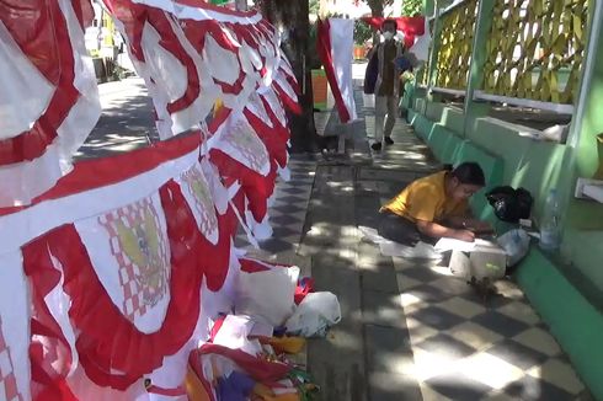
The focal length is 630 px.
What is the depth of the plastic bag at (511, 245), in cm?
427.0
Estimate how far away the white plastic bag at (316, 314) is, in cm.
345.9
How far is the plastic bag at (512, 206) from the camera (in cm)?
453.9
